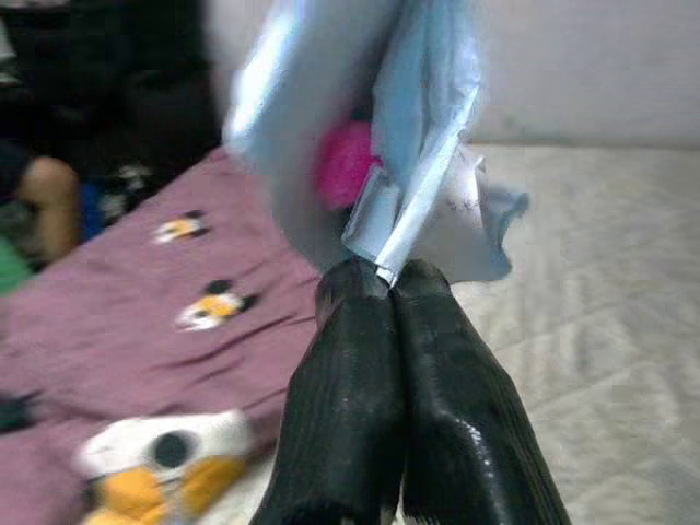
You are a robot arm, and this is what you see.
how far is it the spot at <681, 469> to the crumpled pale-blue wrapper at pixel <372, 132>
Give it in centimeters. about 55.0 centimeters
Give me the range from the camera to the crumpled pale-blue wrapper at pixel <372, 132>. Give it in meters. about 0.098 meters
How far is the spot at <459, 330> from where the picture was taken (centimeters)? about 6.9 centimeters
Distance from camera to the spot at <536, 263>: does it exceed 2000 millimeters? no
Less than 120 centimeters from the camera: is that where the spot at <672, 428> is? yes
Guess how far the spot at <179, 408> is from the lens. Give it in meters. about 0.551 meters
